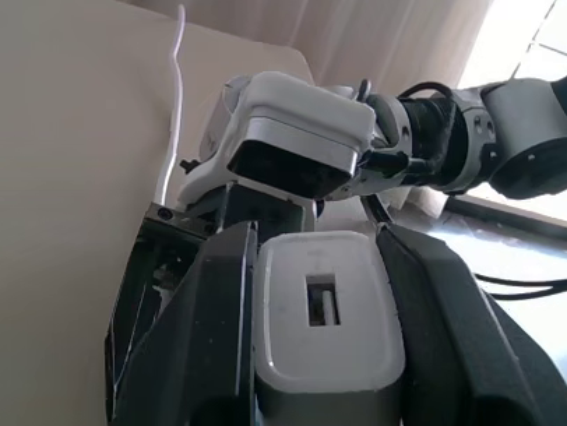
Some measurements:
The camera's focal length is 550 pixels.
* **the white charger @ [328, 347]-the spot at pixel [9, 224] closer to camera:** The white charger @ [328, 347].
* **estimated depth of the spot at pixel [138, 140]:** 0.396 meters.
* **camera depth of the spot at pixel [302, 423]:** 0.075 meters.
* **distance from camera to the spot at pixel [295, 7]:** 1.307 meters.
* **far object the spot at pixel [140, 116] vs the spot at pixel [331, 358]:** The spot at pixel [140, 116].
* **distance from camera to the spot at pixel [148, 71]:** 0.506 meters.
